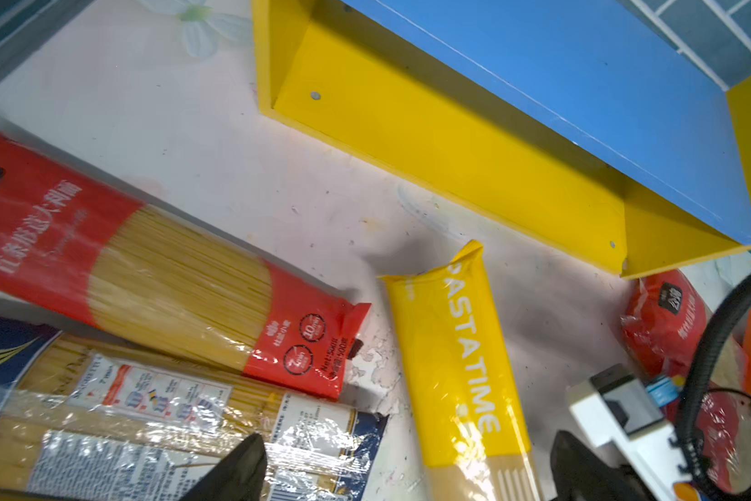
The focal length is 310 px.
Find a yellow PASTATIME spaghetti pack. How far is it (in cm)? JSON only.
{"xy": [474, 441], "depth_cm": 22.4}
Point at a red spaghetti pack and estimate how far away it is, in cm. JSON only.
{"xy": [83, 250], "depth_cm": 19.8}
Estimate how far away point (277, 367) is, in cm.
22.6
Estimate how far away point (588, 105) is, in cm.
25.5
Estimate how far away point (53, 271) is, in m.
0.193
